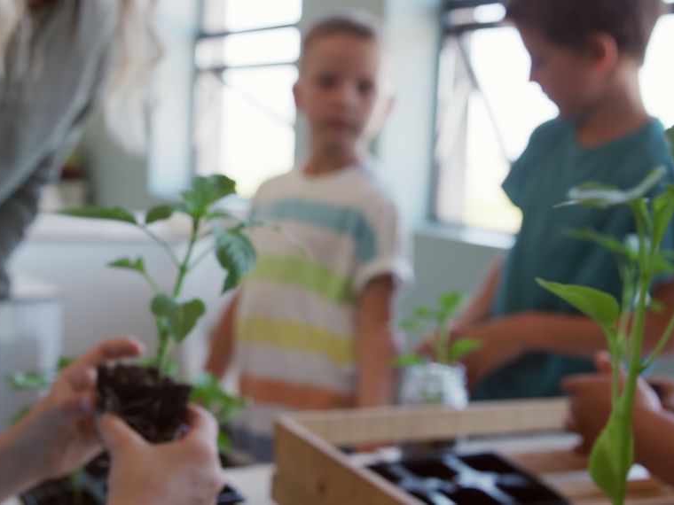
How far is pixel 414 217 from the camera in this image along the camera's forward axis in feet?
12.2

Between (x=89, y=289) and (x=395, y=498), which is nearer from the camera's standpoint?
(x=395, y=498)

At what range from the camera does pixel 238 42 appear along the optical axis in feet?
17.3

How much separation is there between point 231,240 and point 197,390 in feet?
1.32

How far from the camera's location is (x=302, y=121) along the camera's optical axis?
13.9 feet

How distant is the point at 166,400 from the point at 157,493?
119mm

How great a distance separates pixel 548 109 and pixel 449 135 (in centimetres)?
236

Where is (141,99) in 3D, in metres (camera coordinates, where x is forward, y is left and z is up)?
(1.58, 0.35, 0.27)

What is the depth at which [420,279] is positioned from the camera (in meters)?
3.51

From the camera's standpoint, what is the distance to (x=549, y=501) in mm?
873

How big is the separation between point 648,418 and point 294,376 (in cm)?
93

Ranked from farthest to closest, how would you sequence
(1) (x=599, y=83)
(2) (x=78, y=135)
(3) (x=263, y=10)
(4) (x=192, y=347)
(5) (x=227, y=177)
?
(3) (x=263, y=10) > (4) (x=192, y=347) > (2) (x=78, y=135) > (1) (x=599, y=83) > (5) (x=227, y=177)

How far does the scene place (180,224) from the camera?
2898 mm

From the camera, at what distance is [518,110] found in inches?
120

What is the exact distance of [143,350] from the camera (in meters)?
0.87

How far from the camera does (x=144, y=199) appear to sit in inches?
234

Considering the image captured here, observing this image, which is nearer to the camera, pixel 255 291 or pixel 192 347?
pixel 255 291

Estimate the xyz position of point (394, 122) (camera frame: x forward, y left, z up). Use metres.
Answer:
(3.68, -0.23, 0.53)

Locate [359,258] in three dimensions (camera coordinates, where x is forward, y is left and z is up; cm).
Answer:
(162, -4, -1)

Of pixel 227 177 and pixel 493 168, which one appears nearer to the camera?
pixel 227 177

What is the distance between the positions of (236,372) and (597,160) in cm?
88

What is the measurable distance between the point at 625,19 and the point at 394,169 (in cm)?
257

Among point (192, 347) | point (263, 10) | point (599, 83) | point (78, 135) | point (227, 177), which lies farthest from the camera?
point (263, 10)
